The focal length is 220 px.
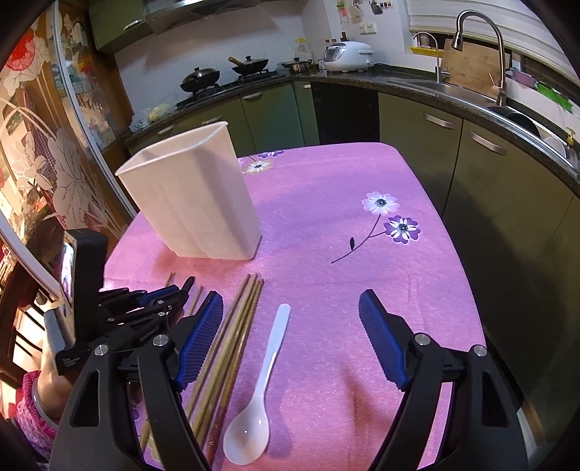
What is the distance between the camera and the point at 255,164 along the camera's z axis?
0.461m

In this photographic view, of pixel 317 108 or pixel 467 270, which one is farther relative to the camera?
pixel 317 108

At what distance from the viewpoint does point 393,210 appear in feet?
0.933

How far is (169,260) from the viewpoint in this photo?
0.999 feet

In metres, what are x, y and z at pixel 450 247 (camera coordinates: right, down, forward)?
(0.200, 0.010, 0.222)

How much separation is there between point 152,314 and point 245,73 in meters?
1.811

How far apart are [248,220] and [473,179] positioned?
0.682 metres

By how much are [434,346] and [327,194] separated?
0.951 ft

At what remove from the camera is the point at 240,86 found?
1.262 meters

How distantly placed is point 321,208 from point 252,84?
4.713 ft

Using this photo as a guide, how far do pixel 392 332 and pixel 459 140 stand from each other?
0.718m

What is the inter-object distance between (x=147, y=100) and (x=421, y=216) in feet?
7.041

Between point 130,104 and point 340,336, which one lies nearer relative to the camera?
point 340,336

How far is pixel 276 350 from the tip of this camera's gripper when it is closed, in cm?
9.0

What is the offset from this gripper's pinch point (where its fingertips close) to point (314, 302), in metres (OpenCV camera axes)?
(0.025, 0.028, 0.090)

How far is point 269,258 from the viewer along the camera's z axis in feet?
0.890

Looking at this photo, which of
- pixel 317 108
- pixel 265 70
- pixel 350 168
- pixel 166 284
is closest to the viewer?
pixel 166 284

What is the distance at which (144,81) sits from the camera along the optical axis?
1.255m

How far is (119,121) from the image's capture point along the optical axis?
1.161 metres

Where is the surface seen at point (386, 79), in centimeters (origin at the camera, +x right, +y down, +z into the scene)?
(44.9, -72.9, 74.9)

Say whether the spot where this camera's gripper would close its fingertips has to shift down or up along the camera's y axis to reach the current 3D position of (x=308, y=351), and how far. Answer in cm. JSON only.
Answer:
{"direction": "down", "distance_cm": 6.6}

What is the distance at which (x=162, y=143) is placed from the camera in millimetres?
225

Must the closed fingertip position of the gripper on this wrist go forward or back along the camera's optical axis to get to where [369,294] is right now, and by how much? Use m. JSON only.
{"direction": "back", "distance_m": 0.023}

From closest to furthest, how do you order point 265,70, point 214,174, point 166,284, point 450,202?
point 214,174, point 166,284, point 450,202, point 265,70

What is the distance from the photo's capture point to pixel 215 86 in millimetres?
1358

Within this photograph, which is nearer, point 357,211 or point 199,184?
point 199,184

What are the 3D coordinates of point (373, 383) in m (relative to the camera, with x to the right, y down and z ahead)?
(0.073, 0.123, 0.150)
